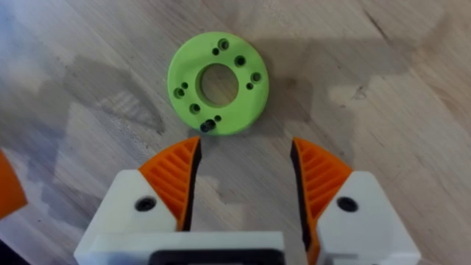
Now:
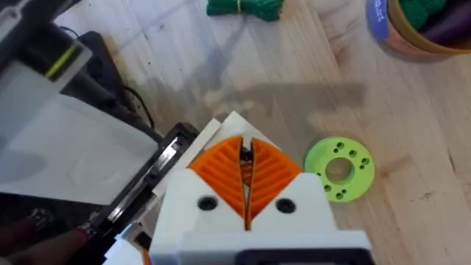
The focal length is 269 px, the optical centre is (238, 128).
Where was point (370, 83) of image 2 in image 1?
out of view
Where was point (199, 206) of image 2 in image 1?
on the gripper
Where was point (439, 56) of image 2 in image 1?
out of view
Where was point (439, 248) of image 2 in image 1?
[406, 156]
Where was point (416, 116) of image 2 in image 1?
out of view
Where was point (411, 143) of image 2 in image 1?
[308, 22]
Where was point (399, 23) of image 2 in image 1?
out of view
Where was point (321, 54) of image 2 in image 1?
out of view
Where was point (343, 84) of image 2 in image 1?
out of view
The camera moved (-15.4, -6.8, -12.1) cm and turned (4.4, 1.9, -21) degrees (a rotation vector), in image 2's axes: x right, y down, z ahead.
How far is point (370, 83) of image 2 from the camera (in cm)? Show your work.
Same point in image 1: out of view, so can't triangulate
Estimated depth ≈ 35.4 cm
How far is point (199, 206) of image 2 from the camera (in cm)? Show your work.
Same point in image 1: it moves with the camera, so can't triangulate
Estimated depth ≈ 11.8 cm
